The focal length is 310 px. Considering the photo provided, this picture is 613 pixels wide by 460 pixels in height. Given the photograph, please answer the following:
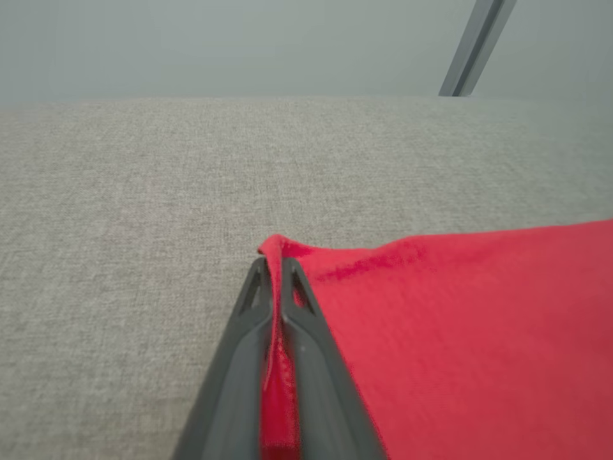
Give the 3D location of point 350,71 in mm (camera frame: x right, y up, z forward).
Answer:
(66, 238, 484)

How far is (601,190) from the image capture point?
0.565ft

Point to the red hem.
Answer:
(275,301)

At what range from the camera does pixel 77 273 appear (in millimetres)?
106

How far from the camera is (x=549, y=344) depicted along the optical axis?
0.323 feet

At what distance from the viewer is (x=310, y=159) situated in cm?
17.0

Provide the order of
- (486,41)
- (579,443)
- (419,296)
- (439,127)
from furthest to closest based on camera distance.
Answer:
(486,41)
(439,127)
(419,296)
(579,443)

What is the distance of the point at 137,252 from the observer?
4.52 inches

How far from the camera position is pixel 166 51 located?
418mm

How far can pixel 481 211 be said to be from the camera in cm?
14.9

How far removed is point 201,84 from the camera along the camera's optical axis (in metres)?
0.46

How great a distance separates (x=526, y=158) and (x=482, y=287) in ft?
0.39

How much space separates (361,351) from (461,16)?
544 mm

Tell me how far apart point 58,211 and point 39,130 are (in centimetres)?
9.4

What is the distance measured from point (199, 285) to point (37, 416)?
0.186 ft

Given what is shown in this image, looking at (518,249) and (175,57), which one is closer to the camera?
(518,249)

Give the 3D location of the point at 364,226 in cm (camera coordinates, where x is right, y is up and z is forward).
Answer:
(2.4, 0.1, 13.5)

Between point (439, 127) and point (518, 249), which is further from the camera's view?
point (439, 127)
